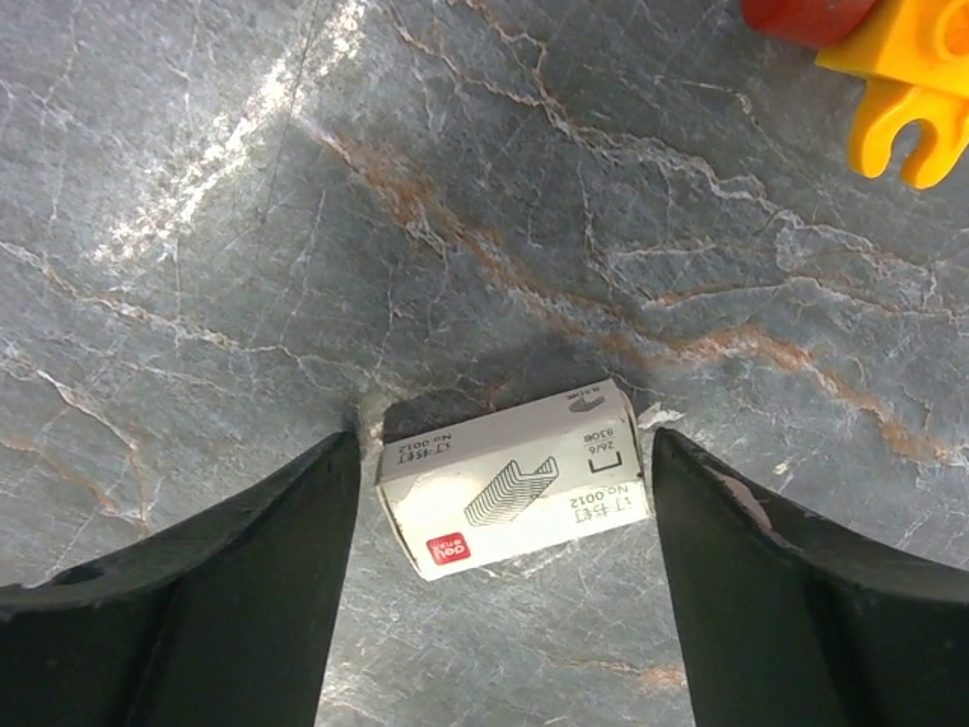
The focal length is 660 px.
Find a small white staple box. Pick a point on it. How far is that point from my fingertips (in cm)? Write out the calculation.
Where the fingertips would meet: at (502, 447), depth: about 14.9 cm
Small white staple box: at (521, 480), depth: about 14.0 cm
Forward = object depth - fingertip depth = 14.0 - 14.9 = -0.9 cm
Right of the fingertips: about 0.4 cm
Down from the fingertips: about 0.6 cm
Distance = sqrt(forward^2 + right^2 + down^2) = sqrt((-0.9)^2 + 0.4^2 + 0.6^2) = 1.2 cm
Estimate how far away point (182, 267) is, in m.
0.129
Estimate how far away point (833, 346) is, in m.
0.151
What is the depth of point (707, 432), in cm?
15.9
